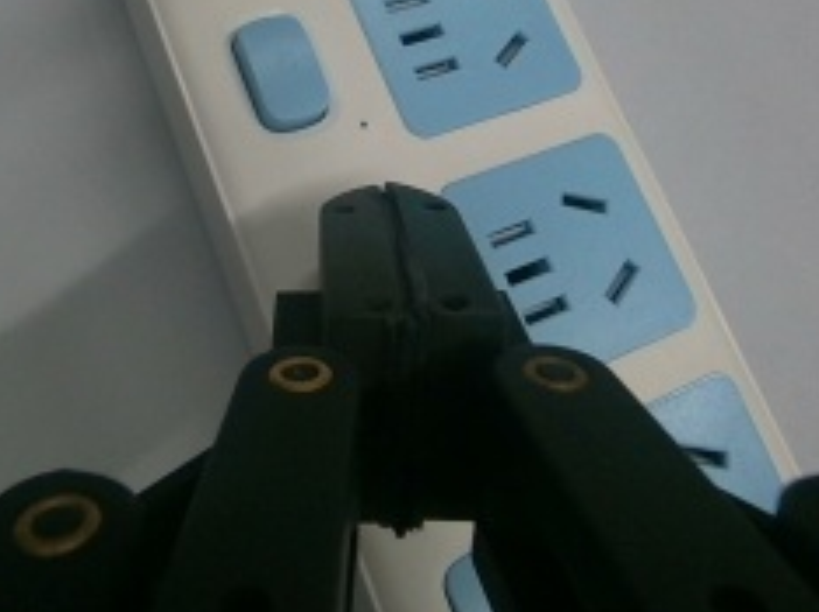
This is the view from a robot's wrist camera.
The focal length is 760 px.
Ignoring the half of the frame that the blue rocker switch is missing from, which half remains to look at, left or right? Left.
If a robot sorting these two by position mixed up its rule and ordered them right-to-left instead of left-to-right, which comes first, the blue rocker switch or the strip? The strip.
